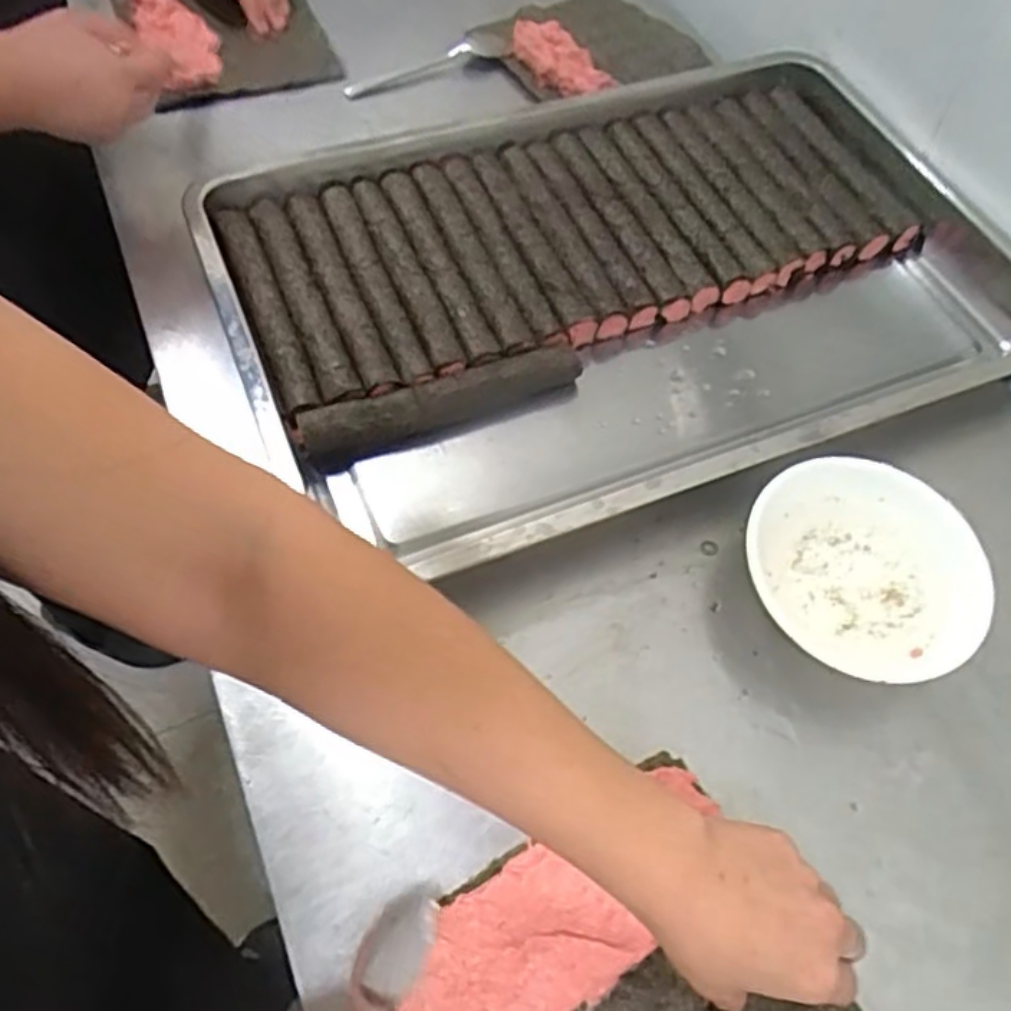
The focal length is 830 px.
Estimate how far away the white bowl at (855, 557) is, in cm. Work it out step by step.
Opposite edges: (748, 570), (992, 570)
Physical size ≈ 15.3 cm
Size in pixels = 992 - 748 = 244 px
Distance from the camera = focal length · physical size / size in pixels = 830 · 15.3 / 244 = 52.0 cm
